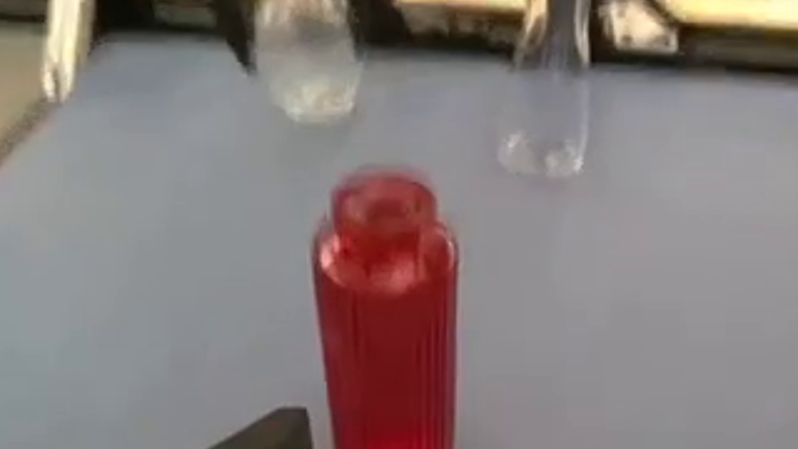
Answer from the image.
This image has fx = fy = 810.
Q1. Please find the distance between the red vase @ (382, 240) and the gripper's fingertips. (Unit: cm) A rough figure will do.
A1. 17 centimetres

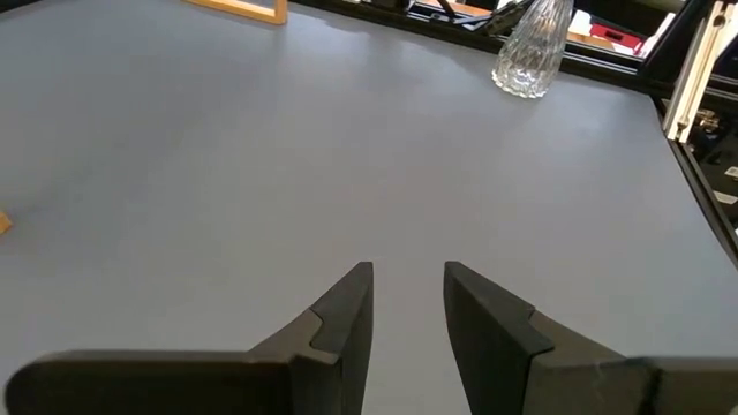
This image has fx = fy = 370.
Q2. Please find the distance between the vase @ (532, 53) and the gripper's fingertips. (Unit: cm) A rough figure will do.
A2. 38 centimetres

